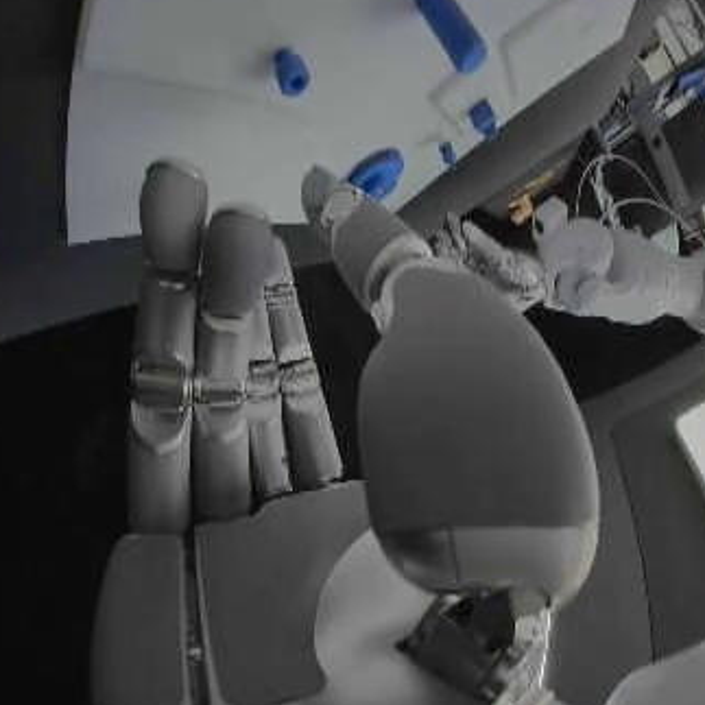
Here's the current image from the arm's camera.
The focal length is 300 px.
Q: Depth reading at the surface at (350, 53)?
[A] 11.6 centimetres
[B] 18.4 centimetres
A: A
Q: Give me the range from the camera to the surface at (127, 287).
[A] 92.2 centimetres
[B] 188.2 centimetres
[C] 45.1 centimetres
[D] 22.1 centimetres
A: D
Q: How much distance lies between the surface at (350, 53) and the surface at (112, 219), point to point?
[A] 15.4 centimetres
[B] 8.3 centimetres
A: A
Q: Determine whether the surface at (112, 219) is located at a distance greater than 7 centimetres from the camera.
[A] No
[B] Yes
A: B
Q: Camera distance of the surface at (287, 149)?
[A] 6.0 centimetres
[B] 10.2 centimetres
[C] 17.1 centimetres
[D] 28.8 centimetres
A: C
